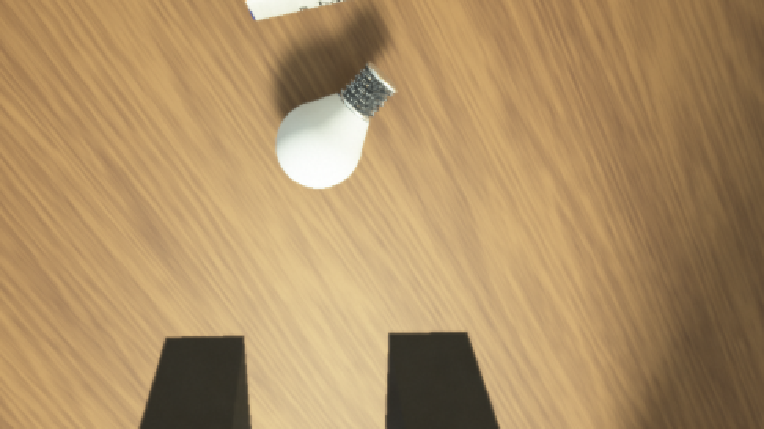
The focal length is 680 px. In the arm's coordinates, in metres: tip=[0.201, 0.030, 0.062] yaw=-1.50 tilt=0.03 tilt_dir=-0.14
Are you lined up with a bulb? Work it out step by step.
Bulb: at (332, 131)
Going straight down, the gripper lands at: (311, 160)
Error right in the image ≈ 0.007 m
Error up in the image ≈ 0.009 m
Image right, in the arm's axes = (cos(yaw), sin(yaw)) = (cos(-1.50), sin(-1.50)) = (0.071, -0.997)
Image up, in the arm's axes = (-sin(yaw), cos(yaw)) = (0.997, 0.071)
Move = error right × image right + error up × image up = 0.007 × (0.071, -0.997) + 0.009 × (0.997, 0.071) = (0.009, -0.006) m
Goal = tip + move = (0.201, 0.030) + (0.009, -0.006) = (0.210, 0.024) m
Distance to move = √(0.009² + (-0.006)²) = 0.011 m
Lined up (within 0.02 m)? 0.011 < 0.02, so yes
